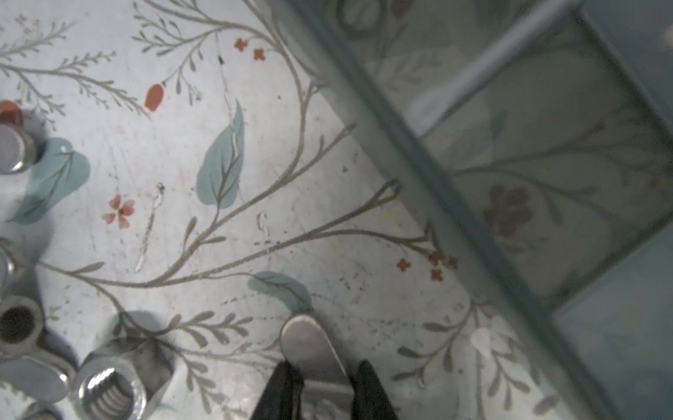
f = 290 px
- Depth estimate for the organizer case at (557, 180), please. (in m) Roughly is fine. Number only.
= 0.09
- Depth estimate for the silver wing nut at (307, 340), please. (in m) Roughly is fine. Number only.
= 0.09
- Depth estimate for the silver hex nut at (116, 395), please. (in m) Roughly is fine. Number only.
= 0.09
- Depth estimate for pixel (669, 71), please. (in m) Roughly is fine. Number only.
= 0.09
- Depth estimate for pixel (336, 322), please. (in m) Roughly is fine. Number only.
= 0.10
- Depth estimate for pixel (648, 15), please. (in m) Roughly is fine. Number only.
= 0.09
